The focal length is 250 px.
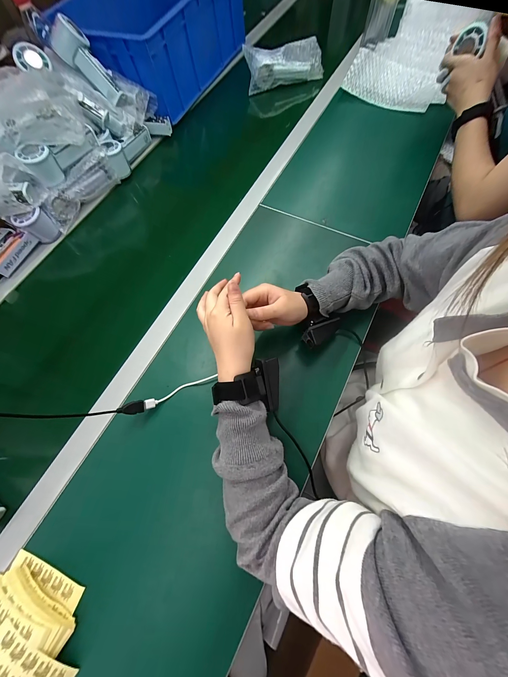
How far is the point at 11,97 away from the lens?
452 mm

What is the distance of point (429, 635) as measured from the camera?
13.6 cm

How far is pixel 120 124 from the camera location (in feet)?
1.897

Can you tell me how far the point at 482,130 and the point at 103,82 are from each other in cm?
78.9

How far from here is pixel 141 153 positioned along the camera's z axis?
631mm

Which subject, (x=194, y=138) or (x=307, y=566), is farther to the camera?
(x=194, y=138)

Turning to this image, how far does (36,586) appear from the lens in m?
0.310

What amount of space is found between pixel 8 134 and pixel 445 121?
0.928 metres

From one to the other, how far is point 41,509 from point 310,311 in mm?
498

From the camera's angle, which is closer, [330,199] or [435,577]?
[435,577]

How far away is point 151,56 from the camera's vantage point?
0.572 m

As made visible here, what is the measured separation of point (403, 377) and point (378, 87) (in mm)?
714

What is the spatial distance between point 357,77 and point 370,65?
0.107ft

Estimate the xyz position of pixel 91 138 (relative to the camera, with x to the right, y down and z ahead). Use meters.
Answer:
(-0.348, -0.427, 0.529)

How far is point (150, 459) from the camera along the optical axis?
0.459 m

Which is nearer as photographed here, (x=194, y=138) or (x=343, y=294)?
(x=343, y=294)

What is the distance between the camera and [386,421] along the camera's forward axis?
0.818 feet

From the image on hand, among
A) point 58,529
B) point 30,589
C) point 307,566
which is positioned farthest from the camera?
point 58,529

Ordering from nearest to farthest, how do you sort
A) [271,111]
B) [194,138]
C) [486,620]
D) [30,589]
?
[486,620] < [30,589] < [271,111] < [194,138]

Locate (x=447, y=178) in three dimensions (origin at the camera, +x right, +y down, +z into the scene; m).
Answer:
(0.549, -0.455, 0.702)

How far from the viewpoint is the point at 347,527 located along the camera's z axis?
0.686 ft

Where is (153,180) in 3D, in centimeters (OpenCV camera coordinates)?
(-29.0, -45.7, 71.6)

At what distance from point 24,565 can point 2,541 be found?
0.073 m
